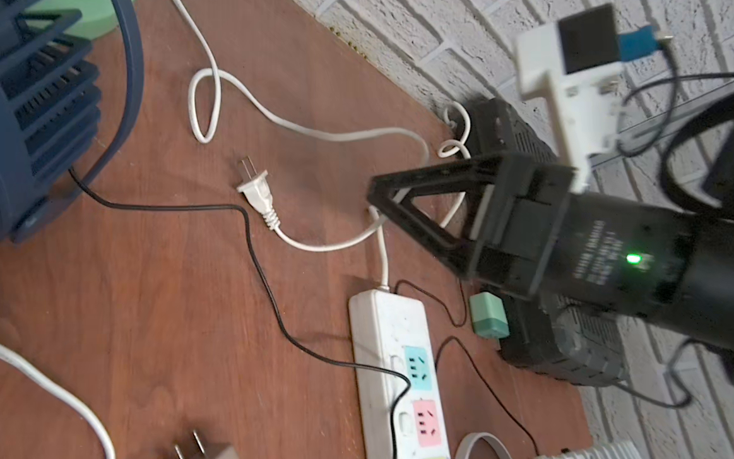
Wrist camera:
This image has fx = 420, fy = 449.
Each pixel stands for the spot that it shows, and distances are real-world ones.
The segment joining the point at (664, 361) and the point at (307, 314) has a length of 68.5 cm.
In camera coordinates, the point at (501, 359) has a depth of 56.8 cm.
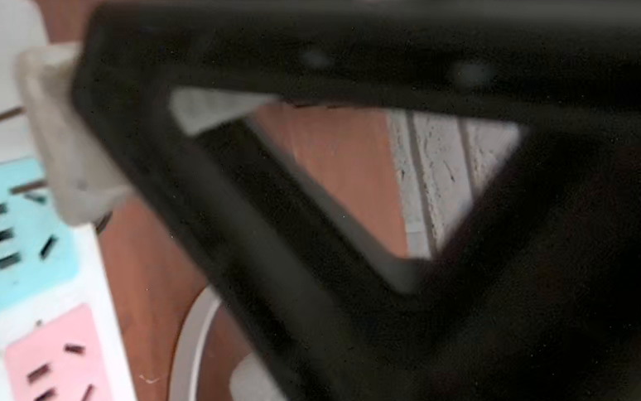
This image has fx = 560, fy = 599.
The segment joining the point at (24, 24) and the point at (143, 317) has a length of 11.4 cm.
In camera coordinates, the point at (24, 24) has a depth of 14.0 cm.
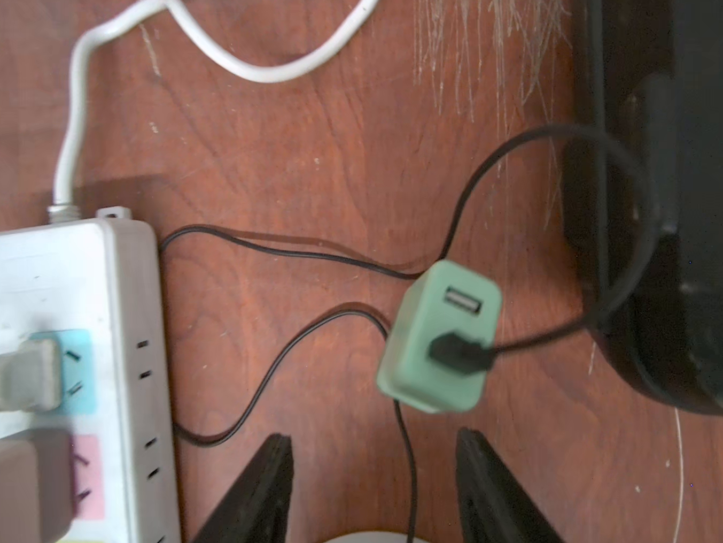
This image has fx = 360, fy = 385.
The segment joining the point at (614, 78) and the point at (482, 181) has a length of 6.2 cm.
In camera coordinates, the point at (656, 293) has a depth of 9.4 cm.
